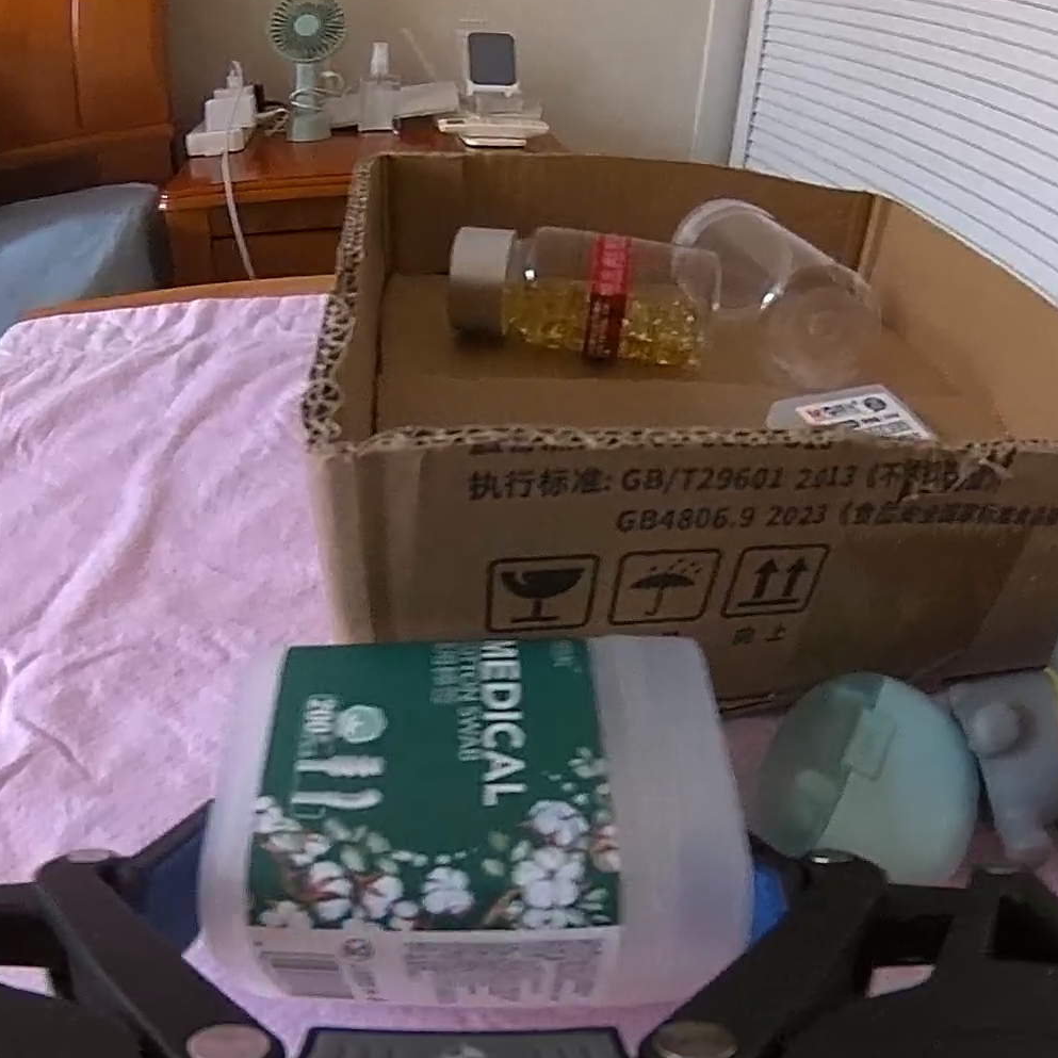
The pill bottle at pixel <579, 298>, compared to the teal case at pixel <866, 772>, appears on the left side in the image.
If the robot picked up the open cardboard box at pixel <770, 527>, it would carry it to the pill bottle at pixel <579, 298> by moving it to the left in the frame.
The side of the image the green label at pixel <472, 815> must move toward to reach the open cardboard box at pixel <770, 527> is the right.
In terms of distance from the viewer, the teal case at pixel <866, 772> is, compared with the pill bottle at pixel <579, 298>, closer.
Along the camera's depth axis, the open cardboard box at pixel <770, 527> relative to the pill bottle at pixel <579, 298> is closer.
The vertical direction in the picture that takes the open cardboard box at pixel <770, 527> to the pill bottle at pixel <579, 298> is up.
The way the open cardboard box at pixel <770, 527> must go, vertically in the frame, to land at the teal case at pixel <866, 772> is down.
